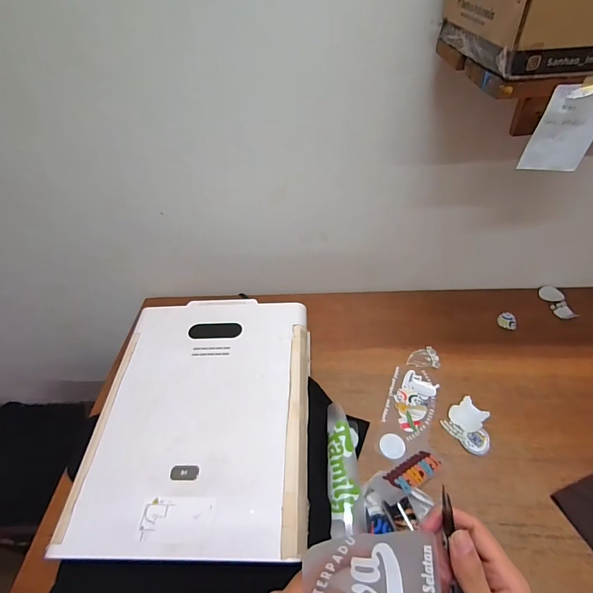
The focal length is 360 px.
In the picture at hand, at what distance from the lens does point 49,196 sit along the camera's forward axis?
1400 millimetres

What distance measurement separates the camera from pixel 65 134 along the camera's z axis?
1314 mm

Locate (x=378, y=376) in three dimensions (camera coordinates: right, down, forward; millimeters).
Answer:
(208, 203, 902)

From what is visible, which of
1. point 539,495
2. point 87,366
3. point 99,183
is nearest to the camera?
point 539,495

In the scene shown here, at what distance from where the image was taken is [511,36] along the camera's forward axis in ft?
1.301

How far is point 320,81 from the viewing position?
0.824 meters

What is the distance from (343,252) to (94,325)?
1.282 meters

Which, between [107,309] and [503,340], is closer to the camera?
[503,340]

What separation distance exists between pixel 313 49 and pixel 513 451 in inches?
38.42

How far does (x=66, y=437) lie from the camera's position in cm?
134.9

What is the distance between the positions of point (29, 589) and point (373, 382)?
77.0 centimetres

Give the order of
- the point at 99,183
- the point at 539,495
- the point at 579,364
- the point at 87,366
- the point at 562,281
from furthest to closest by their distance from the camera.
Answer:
the point at 87,366 > the point at 99,183 > the point at 562,281 > the point at 579,364 > the point at 539,495

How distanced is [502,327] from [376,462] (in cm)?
51.9

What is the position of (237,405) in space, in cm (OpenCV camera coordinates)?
(-11.3, 21.0, 68.9)

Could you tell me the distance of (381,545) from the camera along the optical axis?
0.284 metres

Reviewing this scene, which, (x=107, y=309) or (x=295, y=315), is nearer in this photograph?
(x=295, y=315)

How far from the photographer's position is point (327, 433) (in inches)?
30.46

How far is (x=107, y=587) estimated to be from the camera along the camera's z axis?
0.587m

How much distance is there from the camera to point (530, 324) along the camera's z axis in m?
0.978

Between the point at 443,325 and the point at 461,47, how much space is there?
667 mm

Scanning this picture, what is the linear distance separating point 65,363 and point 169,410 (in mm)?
1249

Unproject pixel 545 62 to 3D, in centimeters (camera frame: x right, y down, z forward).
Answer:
(27.9, -26.3, 40.0)

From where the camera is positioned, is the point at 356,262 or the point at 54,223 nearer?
the point at 356,262
